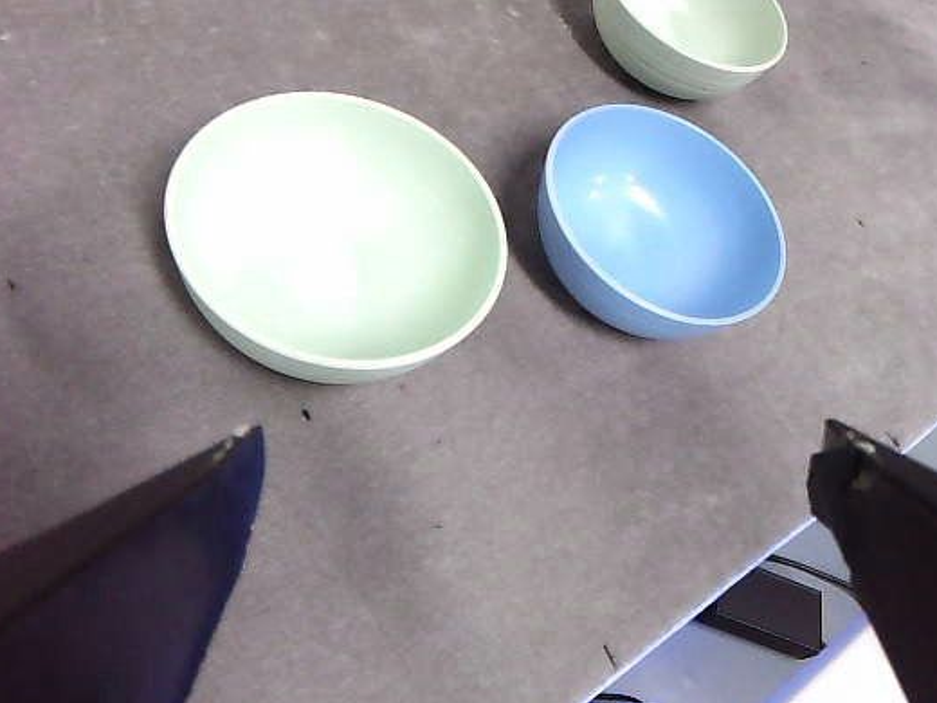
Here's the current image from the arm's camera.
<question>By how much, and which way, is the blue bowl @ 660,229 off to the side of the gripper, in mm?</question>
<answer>Right by 67 millimetres.</answer>
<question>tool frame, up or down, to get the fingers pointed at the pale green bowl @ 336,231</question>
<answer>Down.</answer>
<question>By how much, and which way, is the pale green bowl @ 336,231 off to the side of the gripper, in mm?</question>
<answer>Left by 97 millimetres.</answer>
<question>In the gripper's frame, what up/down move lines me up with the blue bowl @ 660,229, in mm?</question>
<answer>Down by 61 millimetres.</answer>
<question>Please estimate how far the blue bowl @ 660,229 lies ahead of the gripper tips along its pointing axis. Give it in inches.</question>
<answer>~13 inches.</answer>
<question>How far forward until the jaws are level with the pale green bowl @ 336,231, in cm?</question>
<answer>~25 centimetres.</answer>
